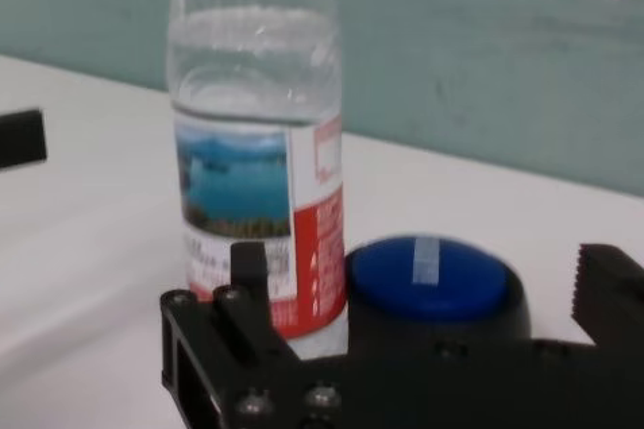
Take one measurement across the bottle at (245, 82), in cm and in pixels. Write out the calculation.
True span ≈ 6.2 cm
Endpoints: (168, 84), (342, 80)
Apparent span = sqrt((342 - 168)^2 + (84 - 80)^2) = 174 px
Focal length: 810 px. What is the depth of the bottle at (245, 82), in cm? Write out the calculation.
Distance from the camera = focal length * true span / apparent span = 810 * 6.2 / 174 = 28.9 cm
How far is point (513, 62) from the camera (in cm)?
52.5
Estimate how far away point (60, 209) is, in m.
0.520
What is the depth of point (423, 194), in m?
0.516
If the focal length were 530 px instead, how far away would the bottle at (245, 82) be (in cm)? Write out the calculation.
Distance from the camera = focal length * true span / apparent span = 530 * 6.2 / 174 = 18.9 cm
